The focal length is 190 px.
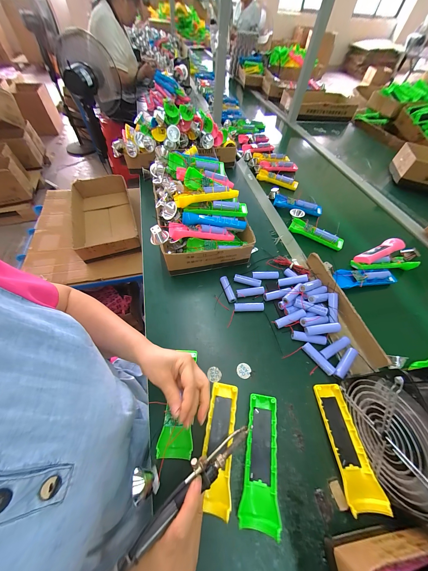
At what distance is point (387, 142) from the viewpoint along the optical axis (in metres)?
1.029

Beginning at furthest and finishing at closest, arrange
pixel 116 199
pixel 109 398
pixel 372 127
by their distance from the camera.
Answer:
pixel 372 127
pixel 116 199
pixel 109 398

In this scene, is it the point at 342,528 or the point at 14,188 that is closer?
the point at 342,528

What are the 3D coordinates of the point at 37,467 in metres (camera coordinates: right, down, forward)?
(-0.145, 0.149, 0.158)

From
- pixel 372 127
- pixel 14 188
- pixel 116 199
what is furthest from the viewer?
pixel 14 188

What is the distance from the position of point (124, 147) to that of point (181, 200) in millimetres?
412

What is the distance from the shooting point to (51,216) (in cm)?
83.1

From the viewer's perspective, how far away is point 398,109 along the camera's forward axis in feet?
3.313

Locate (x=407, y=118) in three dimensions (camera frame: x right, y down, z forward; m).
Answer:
(0.981, -0.847, 0.978)

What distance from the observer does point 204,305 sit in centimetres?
44.4

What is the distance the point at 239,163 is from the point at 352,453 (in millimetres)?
949

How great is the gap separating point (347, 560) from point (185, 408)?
23.6 cm

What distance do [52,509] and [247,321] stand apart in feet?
1.164

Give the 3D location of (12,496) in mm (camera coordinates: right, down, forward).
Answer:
(-148, 156, 142)

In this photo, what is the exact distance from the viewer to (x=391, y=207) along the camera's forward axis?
2.221 ft

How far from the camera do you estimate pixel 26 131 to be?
1.810 metres

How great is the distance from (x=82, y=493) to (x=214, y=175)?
0.601m

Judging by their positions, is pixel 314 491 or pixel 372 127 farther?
pixel 372 127

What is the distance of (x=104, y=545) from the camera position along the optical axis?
255 mm

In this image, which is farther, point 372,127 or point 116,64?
point 116,64

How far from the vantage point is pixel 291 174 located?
0.784 m

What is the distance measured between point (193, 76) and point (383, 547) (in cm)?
280.9

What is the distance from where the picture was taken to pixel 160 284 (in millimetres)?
472
